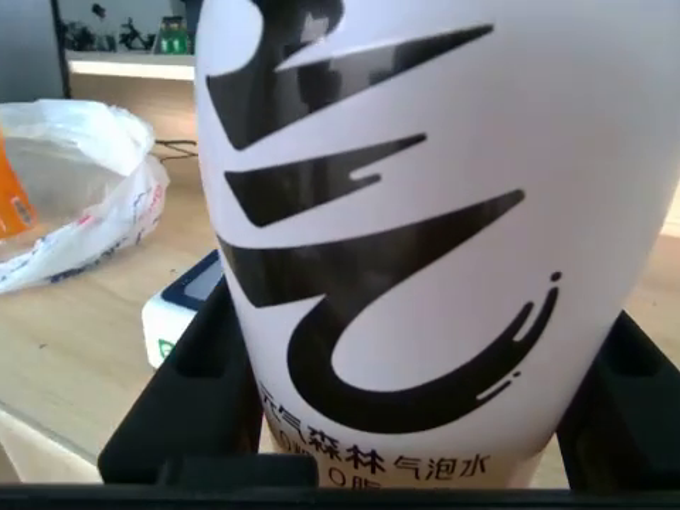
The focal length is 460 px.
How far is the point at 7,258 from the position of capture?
55.1cm

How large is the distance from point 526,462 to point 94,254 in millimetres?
511

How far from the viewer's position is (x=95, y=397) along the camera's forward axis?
352 millimetres

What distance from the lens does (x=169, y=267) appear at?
51.3 cm

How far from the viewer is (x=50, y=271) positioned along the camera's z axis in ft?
1.566

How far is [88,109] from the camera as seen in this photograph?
608mm

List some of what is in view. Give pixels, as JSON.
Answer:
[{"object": "scanner", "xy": [183, 312]}]

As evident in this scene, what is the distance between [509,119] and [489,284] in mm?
21

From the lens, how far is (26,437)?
1.080 ft

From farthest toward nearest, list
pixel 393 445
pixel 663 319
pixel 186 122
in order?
1. pixel 186 122
2. pixel 663 319
3. pixel 393 445

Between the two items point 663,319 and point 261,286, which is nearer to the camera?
point 261,286

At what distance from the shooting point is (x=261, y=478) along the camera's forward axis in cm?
6.1

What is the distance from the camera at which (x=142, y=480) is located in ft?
0.216

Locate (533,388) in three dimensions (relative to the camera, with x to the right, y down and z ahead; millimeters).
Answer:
(30, 21, 70)

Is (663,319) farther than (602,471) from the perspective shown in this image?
Yes

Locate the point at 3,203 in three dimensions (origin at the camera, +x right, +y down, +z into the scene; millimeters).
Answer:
(-381, -59, 546)

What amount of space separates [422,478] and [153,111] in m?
0.902

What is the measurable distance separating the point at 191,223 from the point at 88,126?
178 millimetres
